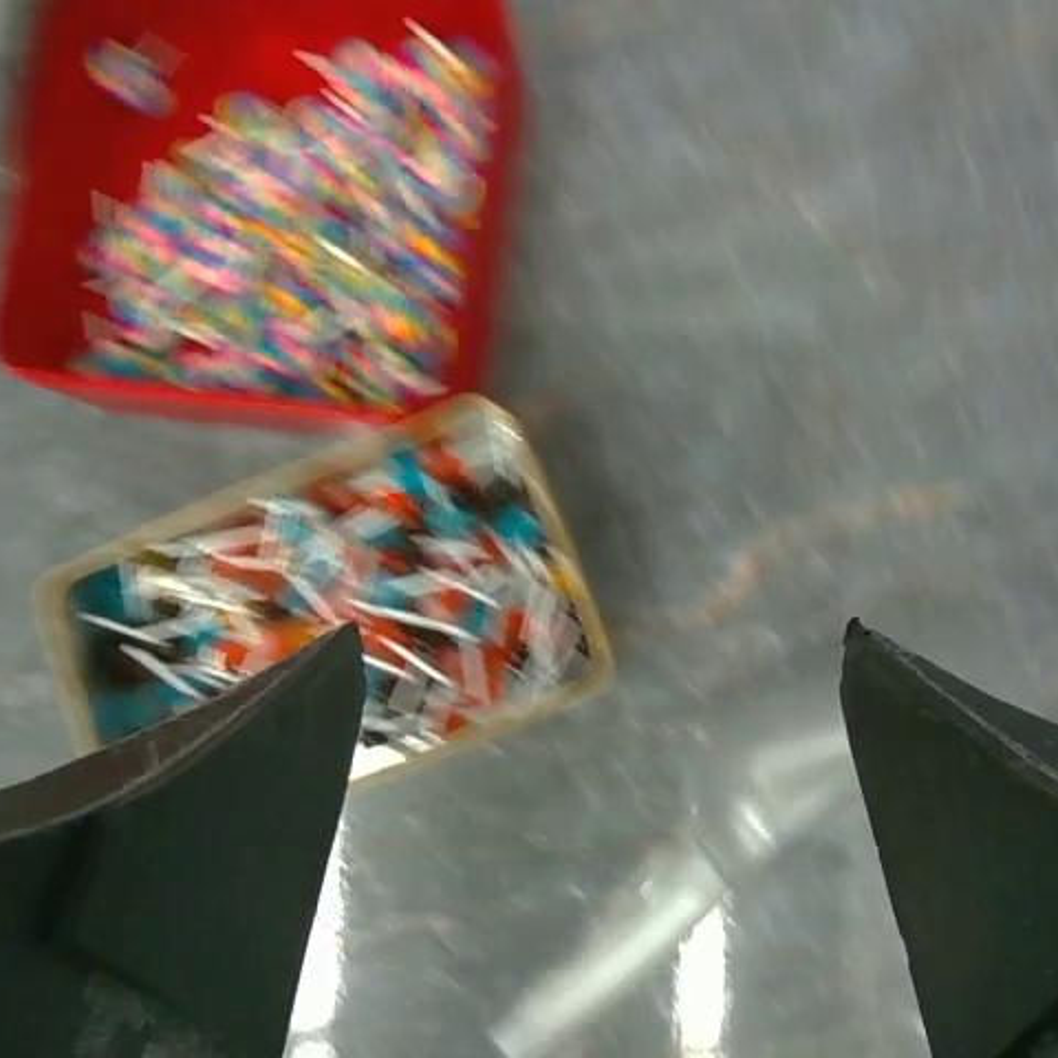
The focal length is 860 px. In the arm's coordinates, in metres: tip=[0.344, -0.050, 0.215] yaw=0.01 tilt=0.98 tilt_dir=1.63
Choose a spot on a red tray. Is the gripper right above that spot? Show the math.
Red tray: at (80, 144)
Spot straight below the gripper: (645, 640)
Gap right in the image ≈ -0.234 m
Gap up in the image ≈ 0.209 m
Image right, in the arm's axes = (cos(yaw), sin(yaw)) = (cos(0.01), sin(0.01)) = (1.000, 0.010)
Image up, in the arm's axes = (-sin(yaw), cos(yaw)) = (-0.010, 1.000)
Move = gap right × image right + gap up × image up = -0.234 × (1.000, 0.010) + 0.209 × (-0.010, 1.000) = (-0.236, 0.207) m
Target = tip + move = (0.344, -0.050) + (-0.236, 0.207) = (0.108, 0.157) m
Length of the move = √((-0.236)² + 0.207²) = 0.314 m
Lined up (within 0.02 m)? 0.314 ≥ 0.02, so no
